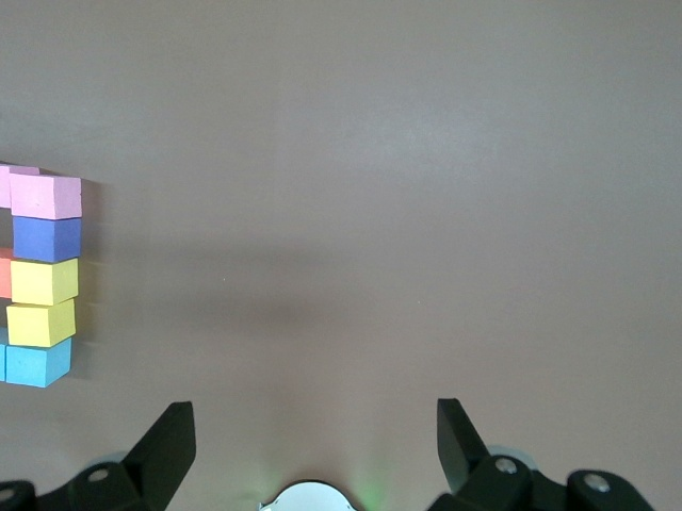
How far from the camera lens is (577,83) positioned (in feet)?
1.95

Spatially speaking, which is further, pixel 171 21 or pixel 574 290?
pixel 574 290

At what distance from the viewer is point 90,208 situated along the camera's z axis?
0.64 m

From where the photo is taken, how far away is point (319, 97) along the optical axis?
1.982 ft

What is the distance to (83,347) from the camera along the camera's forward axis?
68.1 centimetres

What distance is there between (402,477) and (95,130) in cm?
75.4

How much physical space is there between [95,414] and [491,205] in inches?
29.32

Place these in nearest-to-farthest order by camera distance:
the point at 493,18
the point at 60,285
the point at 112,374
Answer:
1. the point at 493,18
2. the point at 60,285
3. the point at 112,374

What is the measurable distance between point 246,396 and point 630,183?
0.69 m

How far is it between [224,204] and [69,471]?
557 mm

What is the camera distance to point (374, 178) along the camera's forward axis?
624 mm

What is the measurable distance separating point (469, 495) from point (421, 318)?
579mm

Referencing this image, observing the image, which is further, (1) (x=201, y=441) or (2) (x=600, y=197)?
(1) (x=201, y=441)

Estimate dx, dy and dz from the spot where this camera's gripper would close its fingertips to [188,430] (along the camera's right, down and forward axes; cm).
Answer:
(-4.5, 0.2, -1.8)

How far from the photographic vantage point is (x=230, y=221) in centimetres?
63.9

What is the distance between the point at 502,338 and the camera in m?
0.67

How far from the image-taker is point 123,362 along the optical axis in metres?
0.68

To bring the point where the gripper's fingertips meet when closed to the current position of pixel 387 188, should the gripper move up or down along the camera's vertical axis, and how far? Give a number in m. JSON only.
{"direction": "up", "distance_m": 0.163}

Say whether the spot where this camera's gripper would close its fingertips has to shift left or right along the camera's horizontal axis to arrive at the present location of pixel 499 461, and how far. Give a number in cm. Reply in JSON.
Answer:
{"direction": "right", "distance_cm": 5.2}

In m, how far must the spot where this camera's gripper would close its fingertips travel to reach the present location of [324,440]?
0.60

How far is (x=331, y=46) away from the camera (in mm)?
591

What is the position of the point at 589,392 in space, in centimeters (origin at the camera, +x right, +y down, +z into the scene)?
(41.0, 22.5, 68.0)

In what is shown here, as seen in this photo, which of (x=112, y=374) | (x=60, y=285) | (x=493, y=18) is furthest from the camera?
(x=112, y=374)

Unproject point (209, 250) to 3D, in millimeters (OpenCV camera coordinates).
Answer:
(-211, -10, 647)

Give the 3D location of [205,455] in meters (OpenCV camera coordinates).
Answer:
(-0.241, 0.345, 0.713)

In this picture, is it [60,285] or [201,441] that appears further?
[201,441]

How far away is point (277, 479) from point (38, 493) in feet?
1.30
